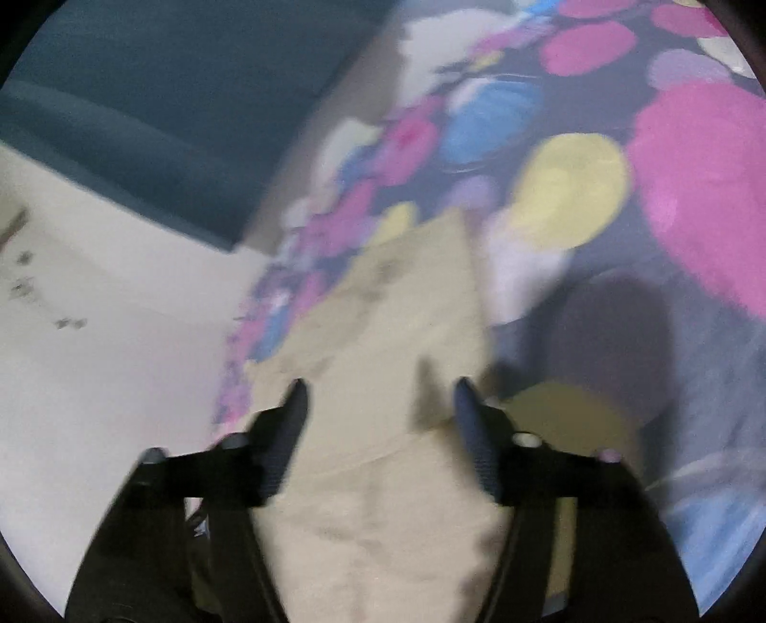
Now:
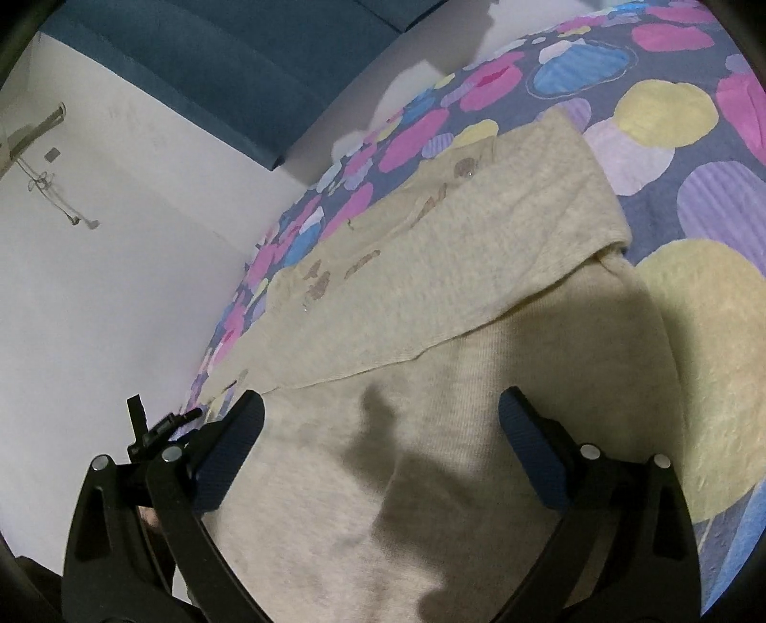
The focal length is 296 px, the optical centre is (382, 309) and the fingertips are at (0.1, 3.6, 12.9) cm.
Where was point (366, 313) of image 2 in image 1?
[336, 420]
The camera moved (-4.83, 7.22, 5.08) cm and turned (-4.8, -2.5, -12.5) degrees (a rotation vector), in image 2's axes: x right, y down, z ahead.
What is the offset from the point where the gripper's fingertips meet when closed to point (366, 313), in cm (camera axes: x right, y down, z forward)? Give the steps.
Match in image 1: (336, 420)
Lens distortion: too large to triangulate
Estimated depth ≈ 22.9 cm
Right of the camera = (x - centre x) · depth / focal length = (366 - 382) · 22.9 / 296 = -1.2 cm
Down from the camera = (y - centre y) · depth / focal length = (313 - 309) · 22.9 / 296 = 0.3 cm
From the fingertips = (right, down, depth) - fingertips = (-1.2, 0.3, 22.9) - (0.1, 3.6, 12.9) = (-1.3, -3.3, 10.0) cm
Between the fingers? no
